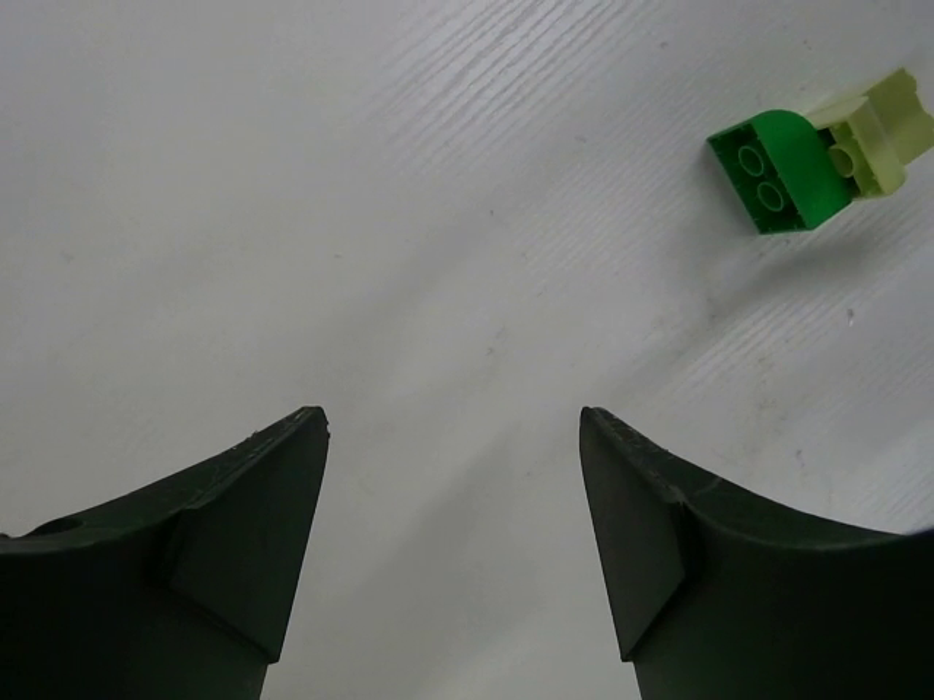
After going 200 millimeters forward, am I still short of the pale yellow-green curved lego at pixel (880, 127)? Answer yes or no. No.
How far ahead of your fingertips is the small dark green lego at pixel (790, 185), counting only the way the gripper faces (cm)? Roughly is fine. 10
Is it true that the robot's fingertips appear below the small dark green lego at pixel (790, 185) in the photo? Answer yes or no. Yes.
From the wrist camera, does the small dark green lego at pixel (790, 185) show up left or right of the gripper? right
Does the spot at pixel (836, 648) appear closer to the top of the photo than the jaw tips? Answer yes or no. No.
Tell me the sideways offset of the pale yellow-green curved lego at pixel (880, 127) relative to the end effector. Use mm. right: 146
